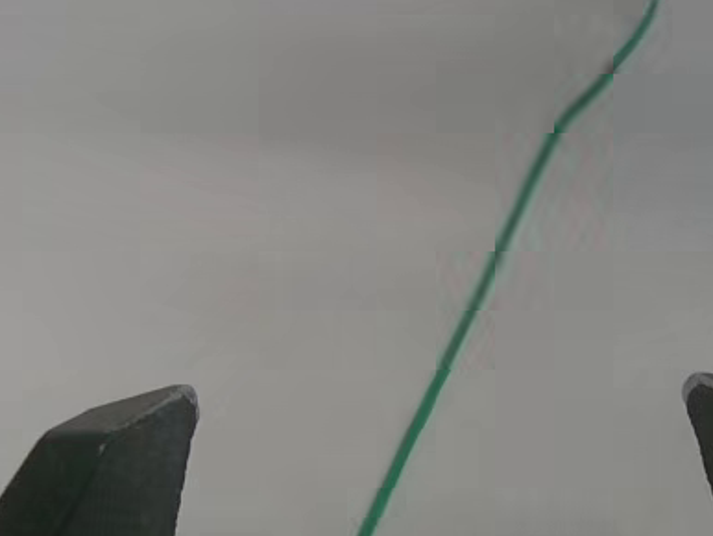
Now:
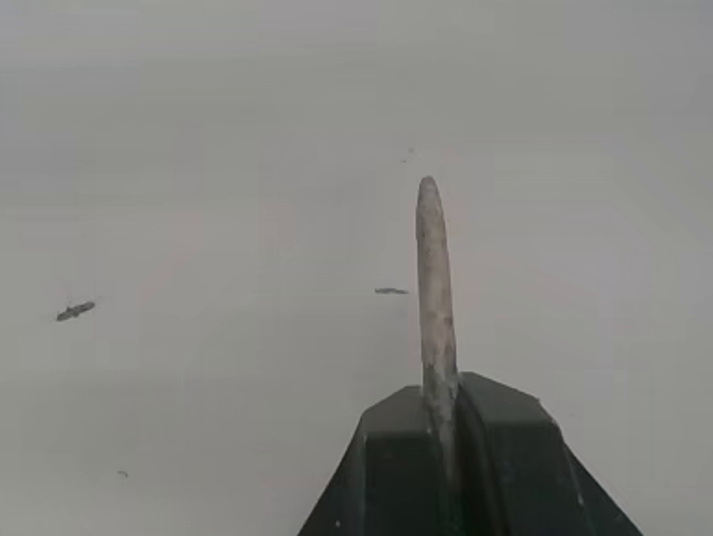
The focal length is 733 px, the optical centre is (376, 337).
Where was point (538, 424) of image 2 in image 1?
on the gripper
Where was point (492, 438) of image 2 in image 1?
on the gripper
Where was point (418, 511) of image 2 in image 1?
on the gripper
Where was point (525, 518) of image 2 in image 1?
on the gripper
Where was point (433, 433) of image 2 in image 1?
on the gripper
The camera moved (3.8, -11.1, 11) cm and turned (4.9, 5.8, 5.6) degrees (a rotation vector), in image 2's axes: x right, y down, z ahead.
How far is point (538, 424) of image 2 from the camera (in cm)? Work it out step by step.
Same point in image 1: it moves with the camera, so can't triangulate
Depth by eye ≈ 7.7 cm
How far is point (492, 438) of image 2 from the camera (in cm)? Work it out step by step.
Same point in image 1: it moves with the camera, so can't triangulate
Depth by eye ≈ 7.5 cm
